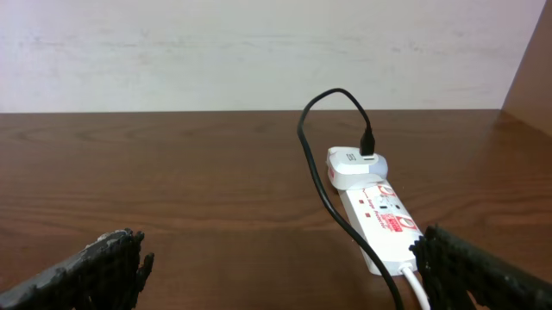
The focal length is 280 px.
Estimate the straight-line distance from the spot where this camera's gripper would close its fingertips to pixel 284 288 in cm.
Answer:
18.5

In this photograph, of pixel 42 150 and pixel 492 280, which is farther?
pixel 42 150

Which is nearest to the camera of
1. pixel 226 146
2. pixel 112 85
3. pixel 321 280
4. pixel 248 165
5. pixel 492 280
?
pixel 492 280

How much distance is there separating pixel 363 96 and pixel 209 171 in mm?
382

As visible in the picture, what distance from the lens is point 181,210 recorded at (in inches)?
13.62

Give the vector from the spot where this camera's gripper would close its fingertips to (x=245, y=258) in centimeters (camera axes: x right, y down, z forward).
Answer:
(-2.8, 7.3, 19.0)

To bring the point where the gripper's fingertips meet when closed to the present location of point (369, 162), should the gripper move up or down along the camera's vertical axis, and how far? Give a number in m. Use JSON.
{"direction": "up", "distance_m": 0.024}

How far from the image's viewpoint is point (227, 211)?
0.345m

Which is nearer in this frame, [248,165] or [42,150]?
[248,165]

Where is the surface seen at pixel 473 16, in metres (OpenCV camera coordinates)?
(0.383, -0.263, 0.532)

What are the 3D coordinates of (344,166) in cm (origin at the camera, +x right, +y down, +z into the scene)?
(8.5, 1.6, 33.7)

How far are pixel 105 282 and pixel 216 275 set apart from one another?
20.8cm

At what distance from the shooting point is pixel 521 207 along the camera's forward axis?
1.163 feet

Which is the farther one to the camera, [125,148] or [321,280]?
[125,148]

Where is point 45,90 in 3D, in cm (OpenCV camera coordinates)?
(-47.5, -13.1, 57.7)

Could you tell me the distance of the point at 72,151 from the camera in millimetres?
471

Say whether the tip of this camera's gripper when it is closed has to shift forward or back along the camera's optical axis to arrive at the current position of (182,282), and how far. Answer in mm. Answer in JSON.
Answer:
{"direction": "forward", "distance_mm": 167}

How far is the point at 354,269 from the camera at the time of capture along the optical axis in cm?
27.2

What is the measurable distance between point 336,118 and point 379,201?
27.5 centimetres

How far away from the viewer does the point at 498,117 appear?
58.8 centimetres

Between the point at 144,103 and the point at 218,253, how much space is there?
1.426 ft

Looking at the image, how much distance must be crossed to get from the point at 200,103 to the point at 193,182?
0.856 ft

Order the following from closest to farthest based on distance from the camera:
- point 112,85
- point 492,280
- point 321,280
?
point 492,280 < point 321,280 < point 112,85

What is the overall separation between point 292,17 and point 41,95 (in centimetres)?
54.2

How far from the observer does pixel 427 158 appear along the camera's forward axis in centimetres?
45.0

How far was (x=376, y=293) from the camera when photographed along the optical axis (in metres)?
0.251

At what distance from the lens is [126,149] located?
1.563 feet
